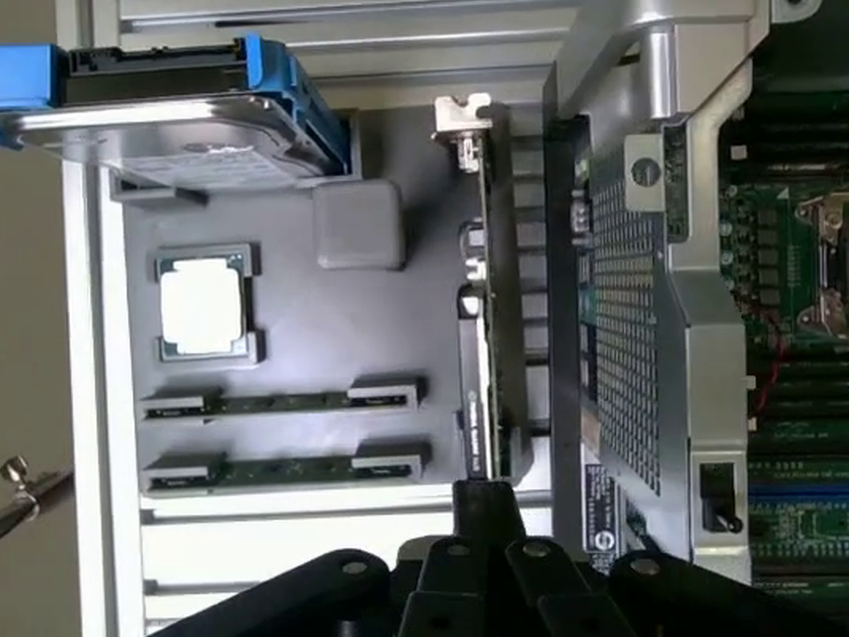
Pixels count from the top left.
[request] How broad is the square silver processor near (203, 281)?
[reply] 0.047 m
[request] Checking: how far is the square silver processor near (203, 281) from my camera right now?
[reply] 0.331 m
